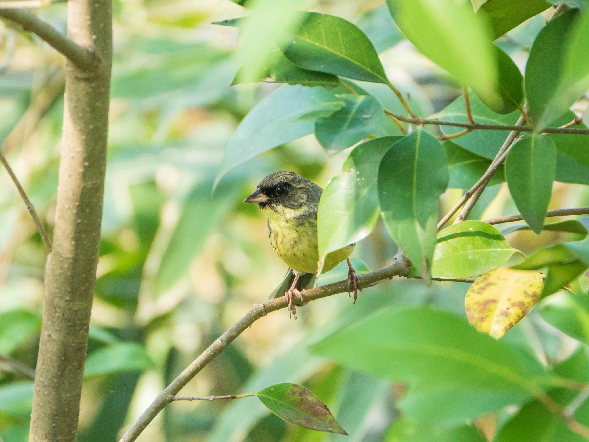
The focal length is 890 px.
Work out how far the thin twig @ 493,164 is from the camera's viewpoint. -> About 523 millimetres.
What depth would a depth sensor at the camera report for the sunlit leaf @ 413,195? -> About 449 millimetres.
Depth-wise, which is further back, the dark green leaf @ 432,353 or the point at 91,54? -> The point at 91,54.
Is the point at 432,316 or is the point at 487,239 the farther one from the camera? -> The point at 487,239.
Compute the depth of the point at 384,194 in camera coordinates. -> About 450 millimetres.
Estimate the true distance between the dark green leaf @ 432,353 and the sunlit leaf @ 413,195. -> About 108 millimetres.
